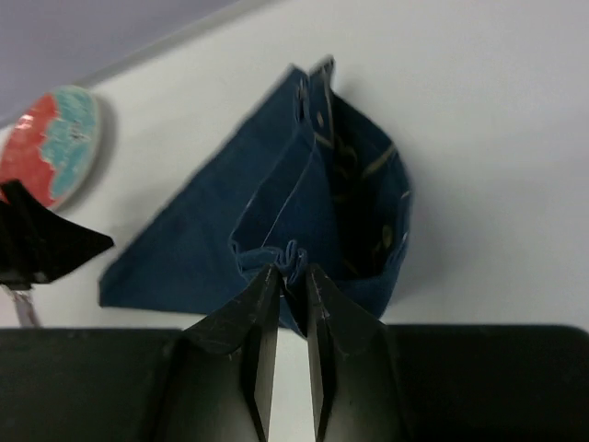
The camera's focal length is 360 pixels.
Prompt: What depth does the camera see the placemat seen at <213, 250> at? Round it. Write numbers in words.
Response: Thirty-nine centimetres.

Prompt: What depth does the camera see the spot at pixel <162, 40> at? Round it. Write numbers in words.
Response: Fifty-six centimetres.

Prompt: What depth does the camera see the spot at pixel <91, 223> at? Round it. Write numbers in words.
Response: Forty-nine centimetres.

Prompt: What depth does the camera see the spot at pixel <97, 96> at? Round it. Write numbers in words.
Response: Fifty-seven centimetres.

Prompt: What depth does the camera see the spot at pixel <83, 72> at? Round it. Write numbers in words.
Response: Sixty centimetres.

